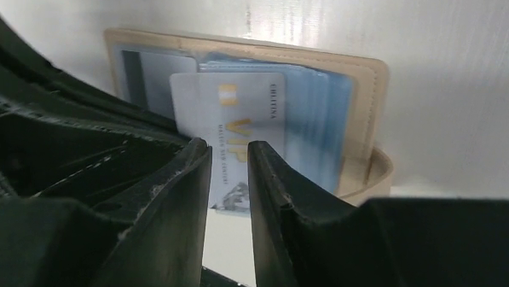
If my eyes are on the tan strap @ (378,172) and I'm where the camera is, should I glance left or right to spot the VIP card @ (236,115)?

Left.

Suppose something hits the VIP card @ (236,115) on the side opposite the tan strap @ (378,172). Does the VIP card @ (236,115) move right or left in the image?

Right.

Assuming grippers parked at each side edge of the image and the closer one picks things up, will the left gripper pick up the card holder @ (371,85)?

No.

